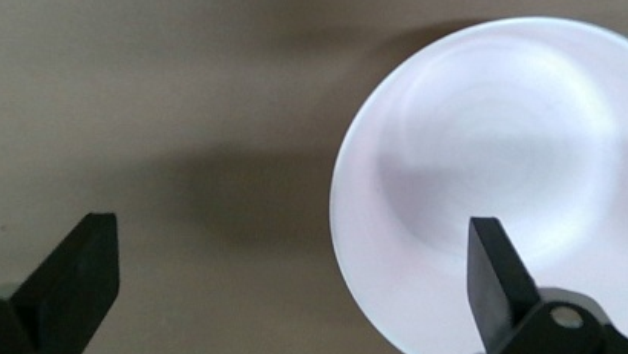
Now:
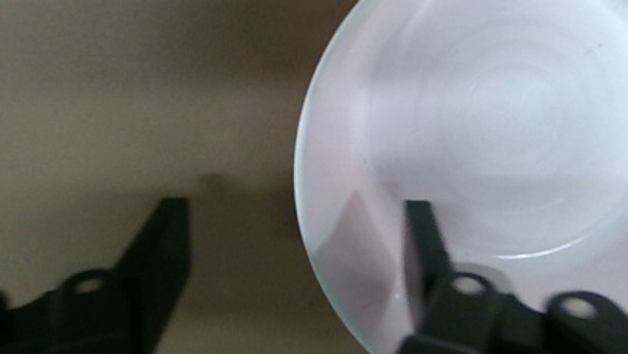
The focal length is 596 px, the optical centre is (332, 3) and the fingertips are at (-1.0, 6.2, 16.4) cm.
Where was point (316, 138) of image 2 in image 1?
[349, 161]
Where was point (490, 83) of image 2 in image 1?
[477, 128]
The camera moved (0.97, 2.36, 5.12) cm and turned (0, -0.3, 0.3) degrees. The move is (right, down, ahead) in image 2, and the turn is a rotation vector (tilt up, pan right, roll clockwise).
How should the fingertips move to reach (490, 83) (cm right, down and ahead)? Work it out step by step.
Match in image 1: (477, 128)
Lens distortion: small
With the camera's turn undone = (477, 128) rotated by (0, 0.3, -0.3) degrees = (481, 127)
Shift in y = 127 - 83 = 44 px
Pixels from centre = 127 - 3 = 124 px
Depth = (focal length × move down - pixels from centre × move ahead) / shift = (596 × 2.36 - 124 × 5.12) / 44 = (1406.56 - 634.88) / 44 = 771.68 / 44 = 17.5 cm
Right of the camera = (x - centre x) × depth / focal length = (490 - 332) × 17.5 / 596 = 4.6 cm
Down from the camera = (y - centre y) × depth / focal length = (83 - 3) × 17.5 / 596 = 2.3 cm
Offset = (right, down, depth) - fingertips = (4.6, 2.3, 17.5) - (-1.0, 6.2, 16.4) = (5.6, -3.9, 1.1) cm
Between the fingers? no
